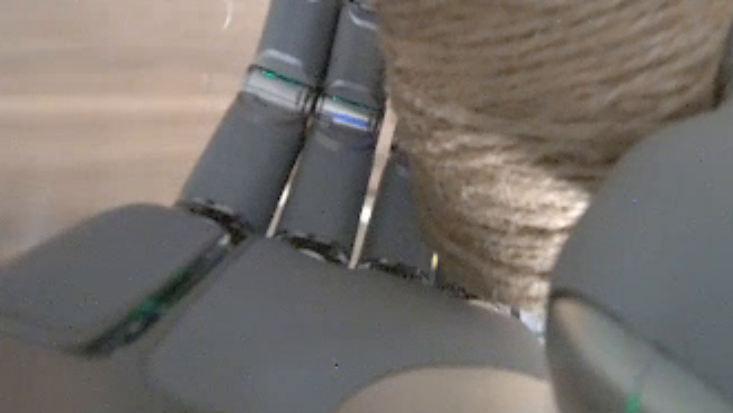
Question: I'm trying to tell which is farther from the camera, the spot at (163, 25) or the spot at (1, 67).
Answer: The spot at (1, 67).

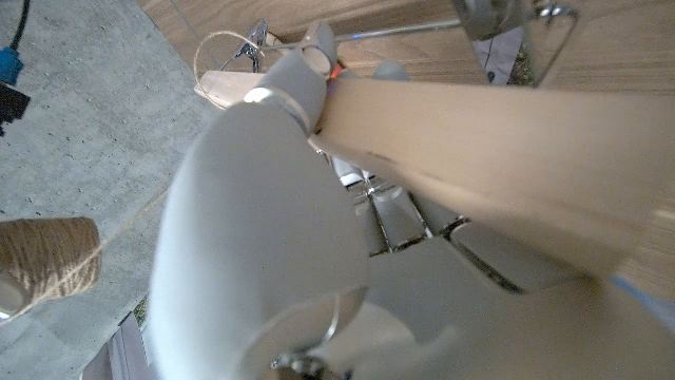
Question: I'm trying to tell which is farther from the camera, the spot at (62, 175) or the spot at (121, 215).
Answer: The spot at (121, 215).

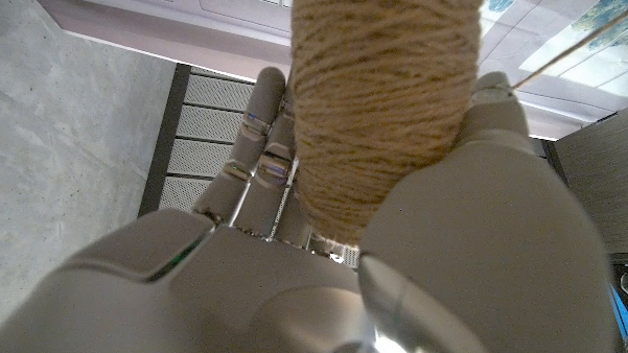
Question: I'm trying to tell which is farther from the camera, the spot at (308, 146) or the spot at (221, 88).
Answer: The spot at (221, 88).

